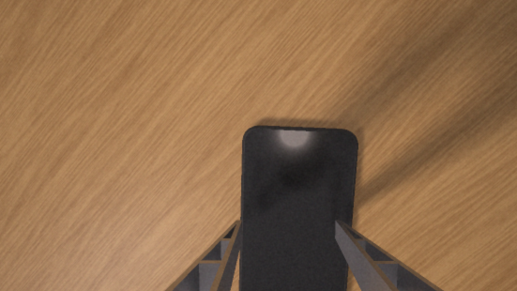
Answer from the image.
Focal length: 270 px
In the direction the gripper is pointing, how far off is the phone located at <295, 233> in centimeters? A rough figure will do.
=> Roughly 1 centimetre ahead of the tips.
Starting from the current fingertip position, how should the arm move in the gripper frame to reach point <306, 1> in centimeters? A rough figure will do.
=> 1 centimetre right, 13 centimetres up and 1 centimetre forward to reach point <306, 1>.
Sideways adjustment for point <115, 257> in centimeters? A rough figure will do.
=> Something like 12 centimetres left.
